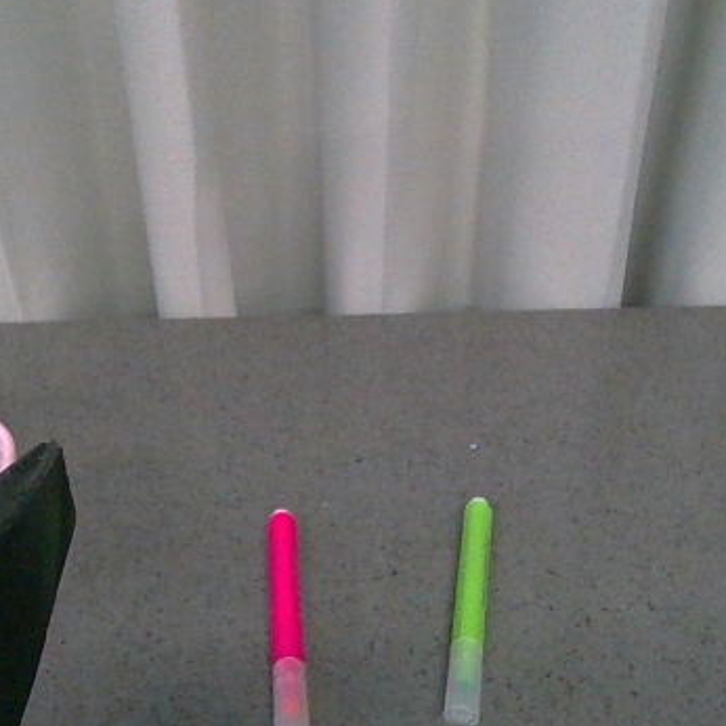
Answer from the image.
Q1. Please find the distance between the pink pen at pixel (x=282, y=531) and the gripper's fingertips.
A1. 380 millimetres

